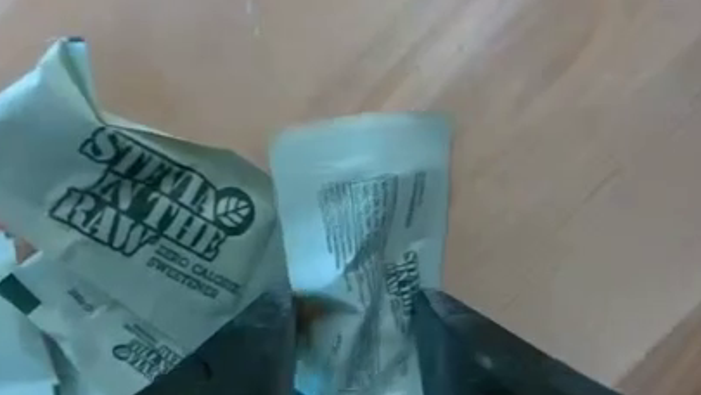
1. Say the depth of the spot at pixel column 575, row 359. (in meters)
around 0.116 meters
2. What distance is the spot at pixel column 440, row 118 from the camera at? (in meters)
around 0.105 meters
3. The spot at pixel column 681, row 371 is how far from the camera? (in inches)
around 4.7 inches
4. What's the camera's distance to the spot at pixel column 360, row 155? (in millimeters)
around 95 millimeters
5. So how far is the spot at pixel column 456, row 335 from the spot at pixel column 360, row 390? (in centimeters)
around 2.6 centimeters
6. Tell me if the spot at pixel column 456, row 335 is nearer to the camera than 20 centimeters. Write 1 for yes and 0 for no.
1
